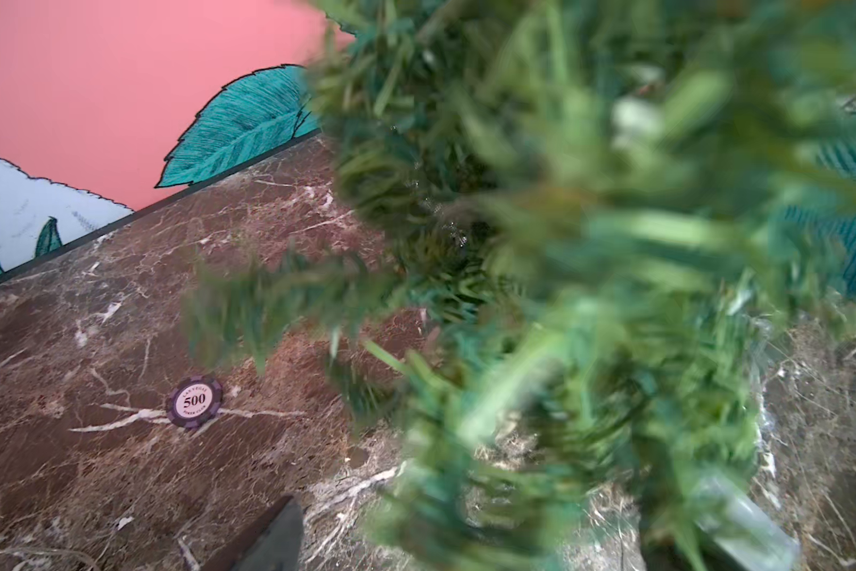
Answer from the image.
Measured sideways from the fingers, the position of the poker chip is 22.2 centimeters left.
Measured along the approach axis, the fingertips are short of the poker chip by 16.8 centimeters.
